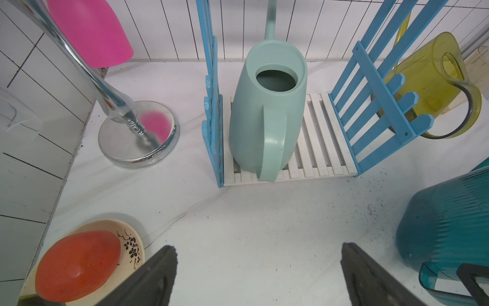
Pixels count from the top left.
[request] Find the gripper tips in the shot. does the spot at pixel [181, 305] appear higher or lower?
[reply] Lower
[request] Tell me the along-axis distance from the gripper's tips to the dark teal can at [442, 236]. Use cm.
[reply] 11 centimeters
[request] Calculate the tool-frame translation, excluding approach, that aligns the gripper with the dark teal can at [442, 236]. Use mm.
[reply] Right: 279 millimeters, down: 126 millimeters
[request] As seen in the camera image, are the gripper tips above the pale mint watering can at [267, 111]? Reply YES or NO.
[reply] NO
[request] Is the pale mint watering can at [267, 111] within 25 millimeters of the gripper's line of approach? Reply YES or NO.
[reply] NO
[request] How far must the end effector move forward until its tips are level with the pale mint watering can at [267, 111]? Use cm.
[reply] 14 centimeters
